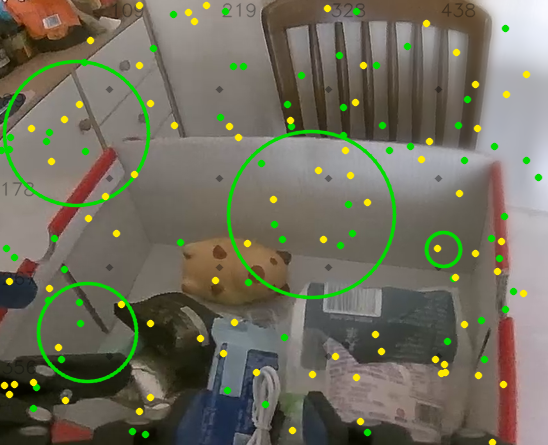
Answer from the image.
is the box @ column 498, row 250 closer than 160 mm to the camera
no
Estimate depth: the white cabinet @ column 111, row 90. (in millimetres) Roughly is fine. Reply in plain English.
Estimated at 918 mm.
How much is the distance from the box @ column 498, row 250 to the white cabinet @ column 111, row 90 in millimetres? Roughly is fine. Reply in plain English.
They're about 872 mm apart.
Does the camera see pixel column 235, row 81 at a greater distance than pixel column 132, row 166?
yes
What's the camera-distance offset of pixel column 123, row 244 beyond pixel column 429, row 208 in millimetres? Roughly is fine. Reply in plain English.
By about 59 mm.
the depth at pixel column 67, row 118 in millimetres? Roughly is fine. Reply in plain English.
It's 797 mm away.
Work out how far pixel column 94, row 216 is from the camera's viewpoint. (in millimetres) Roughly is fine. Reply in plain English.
Roughly 329 mm.
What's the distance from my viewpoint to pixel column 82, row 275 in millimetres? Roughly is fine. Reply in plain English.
I'd say 320 mm.
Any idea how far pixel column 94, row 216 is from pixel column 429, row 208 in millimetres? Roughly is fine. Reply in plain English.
It's about 235 mm.
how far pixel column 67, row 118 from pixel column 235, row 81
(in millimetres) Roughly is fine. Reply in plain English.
The distance is about 452 mm.
